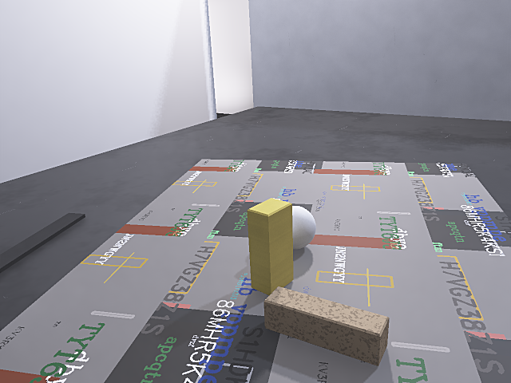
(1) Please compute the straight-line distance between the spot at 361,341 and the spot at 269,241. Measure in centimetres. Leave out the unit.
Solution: 7.2
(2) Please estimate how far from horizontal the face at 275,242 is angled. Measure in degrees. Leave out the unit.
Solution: 90
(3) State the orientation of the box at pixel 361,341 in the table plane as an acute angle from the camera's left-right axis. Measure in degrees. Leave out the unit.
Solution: 30
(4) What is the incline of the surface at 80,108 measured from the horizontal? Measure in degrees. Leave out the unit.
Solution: 90
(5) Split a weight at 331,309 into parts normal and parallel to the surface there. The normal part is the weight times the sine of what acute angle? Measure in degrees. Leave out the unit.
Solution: 90
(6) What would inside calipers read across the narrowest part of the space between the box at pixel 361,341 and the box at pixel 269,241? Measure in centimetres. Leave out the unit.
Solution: 1.6
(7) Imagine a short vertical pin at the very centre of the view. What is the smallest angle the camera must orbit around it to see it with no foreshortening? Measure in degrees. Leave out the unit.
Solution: 20
